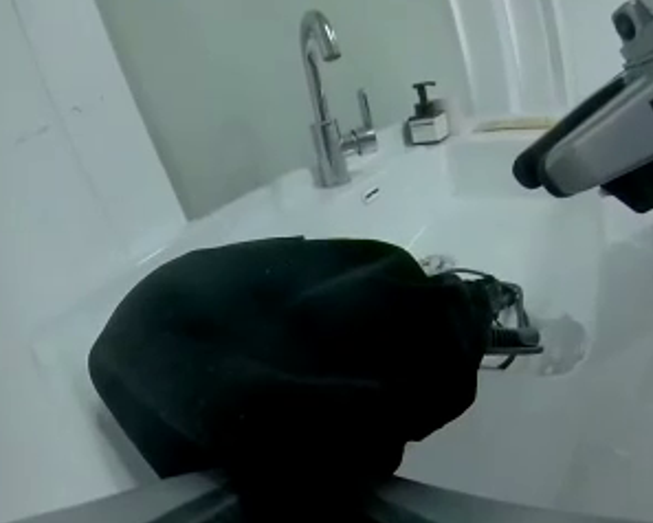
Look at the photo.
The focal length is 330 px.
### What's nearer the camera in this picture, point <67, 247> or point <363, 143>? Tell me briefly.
Comparing point <67, 247> with point <363, 143>, the nearer to the camera is point <67, 247>.

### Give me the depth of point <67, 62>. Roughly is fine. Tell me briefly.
In camera coordinates, point <67, 62> has a depth of 0.29 m.

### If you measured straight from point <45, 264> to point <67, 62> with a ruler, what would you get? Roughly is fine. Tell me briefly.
The 3D distance between point <45, 264> and point <67, 62> comes to 0.24 m.

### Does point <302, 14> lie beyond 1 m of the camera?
No

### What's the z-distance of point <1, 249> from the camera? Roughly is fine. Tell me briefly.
In camera coordinates, point <1, 249> has a depth of 0.27 m.

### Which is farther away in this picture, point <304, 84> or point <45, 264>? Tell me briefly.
Checking point <304, 84> against point <45, 264>, the farther from the camera turns out to be point <304, 84>.

